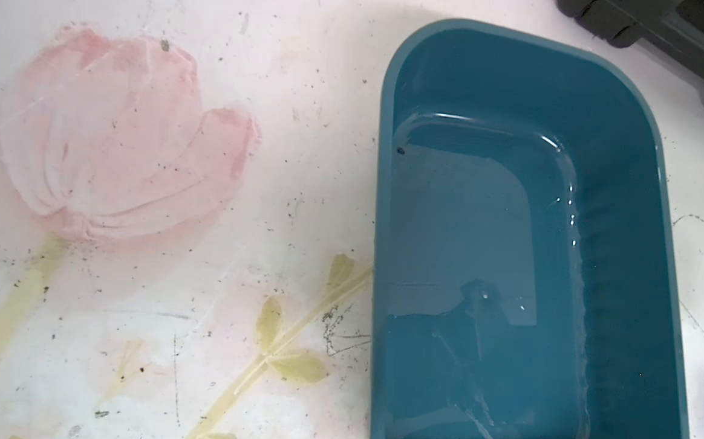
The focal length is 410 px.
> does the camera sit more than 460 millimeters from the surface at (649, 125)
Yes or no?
no
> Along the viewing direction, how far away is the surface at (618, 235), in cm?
22.9 centimeters
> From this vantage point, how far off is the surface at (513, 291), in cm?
24.1 centimeters
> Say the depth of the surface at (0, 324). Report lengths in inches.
8.2 inches
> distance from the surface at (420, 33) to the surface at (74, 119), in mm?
175 millimeters
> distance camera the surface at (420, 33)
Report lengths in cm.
20.0 centimeters
